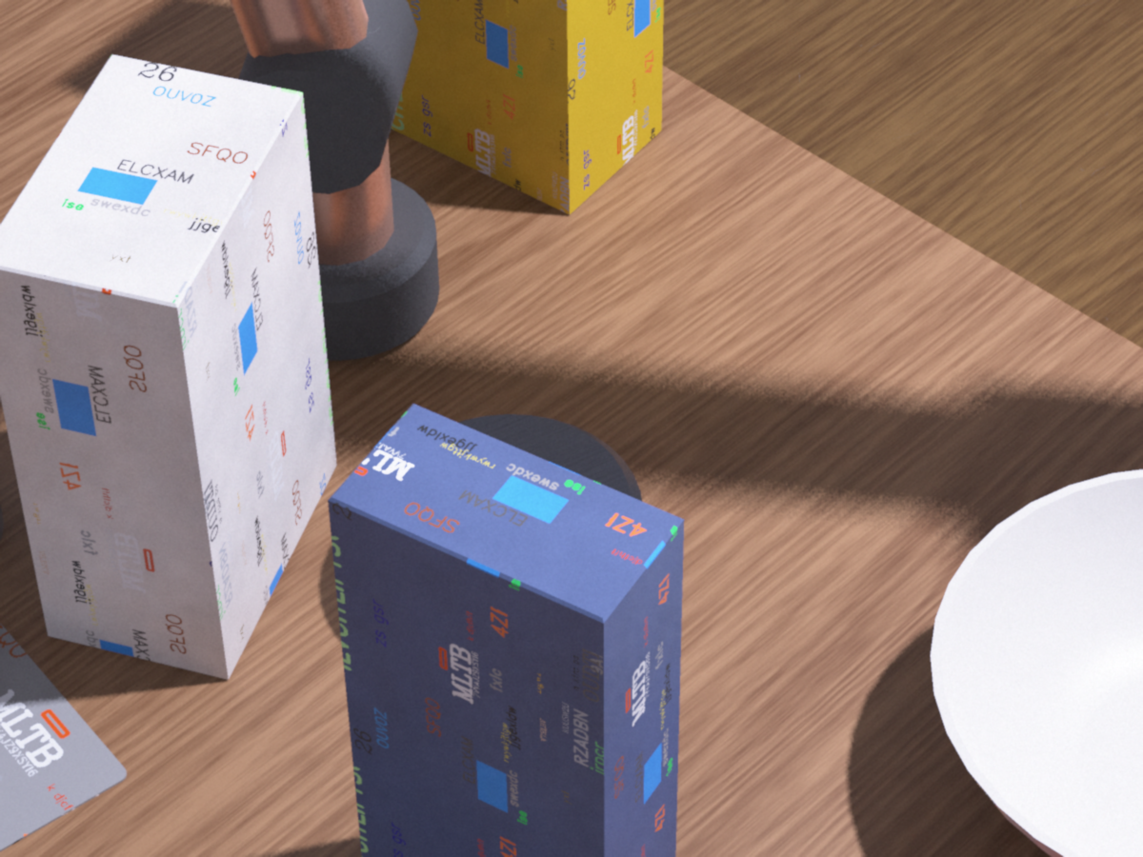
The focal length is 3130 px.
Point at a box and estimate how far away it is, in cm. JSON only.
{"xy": [166, 362], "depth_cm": 87.6}
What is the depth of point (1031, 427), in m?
1.048
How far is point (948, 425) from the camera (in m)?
1.049
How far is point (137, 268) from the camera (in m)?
0.869
